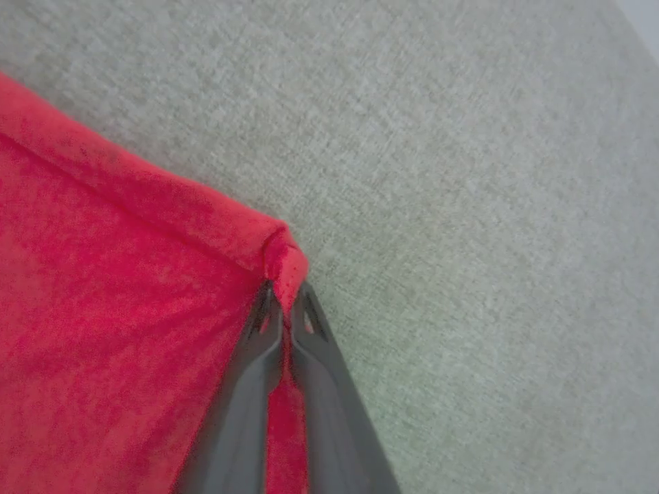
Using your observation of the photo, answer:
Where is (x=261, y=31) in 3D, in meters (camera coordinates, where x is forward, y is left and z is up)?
(0.095, 0.019, 0.059)

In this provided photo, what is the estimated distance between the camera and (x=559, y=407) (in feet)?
0.450

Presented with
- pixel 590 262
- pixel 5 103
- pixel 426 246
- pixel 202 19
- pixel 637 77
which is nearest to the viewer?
pixel 5 103

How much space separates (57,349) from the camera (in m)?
0.069

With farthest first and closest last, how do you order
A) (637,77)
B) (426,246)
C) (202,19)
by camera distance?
1. (637,77)
2. (426,246)
3. (202,19)

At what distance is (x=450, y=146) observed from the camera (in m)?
0.119

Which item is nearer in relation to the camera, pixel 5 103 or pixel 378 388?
pixel 5 103

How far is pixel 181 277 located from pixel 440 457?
0.346 feet

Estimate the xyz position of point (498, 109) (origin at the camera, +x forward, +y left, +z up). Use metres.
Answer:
(0.128, -0.058, 0.048)

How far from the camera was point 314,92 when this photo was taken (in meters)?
0.100

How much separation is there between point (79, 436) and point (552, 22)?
210 mm

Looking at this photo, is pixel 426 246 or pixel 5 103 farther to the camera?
pixel 426 246

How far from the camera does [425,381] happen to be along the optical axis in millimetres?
113

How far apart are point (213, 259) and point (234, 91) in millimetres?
45

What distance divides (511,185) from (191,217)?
10.9 cm

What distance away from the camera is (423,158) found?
4.49 inches

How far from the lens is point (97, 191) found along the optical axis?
0.075 meters

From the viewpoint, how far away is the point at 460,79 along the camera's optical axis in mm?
122

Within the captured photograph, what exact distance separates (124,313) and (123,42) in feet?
0.217

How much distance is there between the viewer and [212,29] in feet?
0.293

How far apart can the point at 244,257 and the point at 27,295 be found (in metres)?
0.050

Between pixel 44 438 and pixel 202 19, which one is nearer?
pixel 44 438

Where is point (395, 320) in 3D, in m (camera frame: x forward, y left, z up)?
(0.109, -0.021, -0.023)
